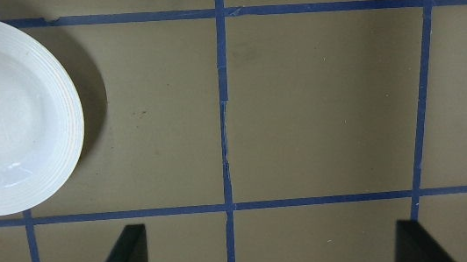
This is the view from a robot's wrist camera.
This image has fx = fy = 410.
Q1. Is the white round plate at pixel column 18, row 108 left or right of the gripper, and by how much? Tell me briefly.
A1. Maybe 260 millimetres to the left.

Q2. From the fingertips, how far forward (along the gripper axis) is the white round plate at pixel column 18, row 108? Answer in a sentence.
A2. The white round plate at pixel column 18, row 108 is 300 millimetres ahead.

